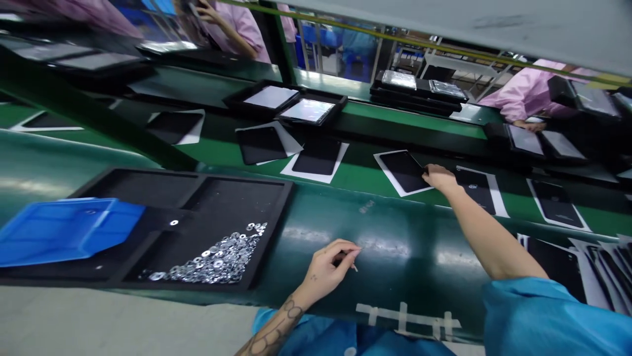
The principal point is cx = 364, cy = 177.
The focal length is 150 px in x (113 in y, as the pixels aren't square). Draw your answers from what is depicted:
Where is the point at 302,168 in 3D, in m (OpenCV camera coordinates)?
(-0.199, -0.036, 0.492)

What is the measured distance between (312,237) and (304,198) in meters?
0.130

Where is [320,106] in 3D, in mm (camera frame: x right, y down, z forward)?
(-186, -396, 650)

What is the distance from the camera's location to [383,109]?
2.550ft

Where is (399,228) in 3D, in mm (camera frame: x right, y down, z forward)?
(92, 184, 416)

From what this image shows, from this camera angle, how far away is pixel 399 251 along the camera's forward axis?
1.256 feet

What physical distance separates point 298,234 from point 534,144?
3.467 ft

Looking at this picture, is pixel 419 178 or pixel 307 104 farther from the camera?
pixel 307 104

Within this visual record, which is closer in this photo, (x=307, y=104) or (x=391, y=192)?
(x=391, y=192)

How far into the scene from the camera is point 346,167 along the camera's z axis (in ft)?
1.705

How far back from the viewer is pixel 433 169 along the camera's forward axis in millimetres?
486

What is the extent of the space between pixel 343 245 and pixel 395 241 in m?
0.152

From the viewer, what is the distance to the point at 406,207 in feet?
1.517

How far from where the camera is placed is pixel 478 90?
2374mm

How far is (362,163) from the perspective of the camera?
53.7 cm

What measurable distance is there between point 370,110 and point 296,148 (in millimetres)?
456

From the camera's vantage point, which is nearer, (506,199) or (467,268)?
(467,268)

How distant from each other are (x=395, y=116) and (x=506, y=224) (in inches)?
28.36

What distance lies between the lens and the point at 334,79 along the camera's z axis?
0.891 m

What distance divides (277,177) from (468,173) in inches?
26.02

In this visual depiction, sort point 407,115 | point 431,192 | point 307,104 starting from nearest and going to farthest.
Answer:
point 431,192 < point 307,104 < point 407,115

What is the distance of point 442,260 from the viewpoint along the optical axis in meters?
0.386

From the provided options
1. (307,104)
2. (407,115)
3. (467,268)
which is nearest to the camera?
(467,268)
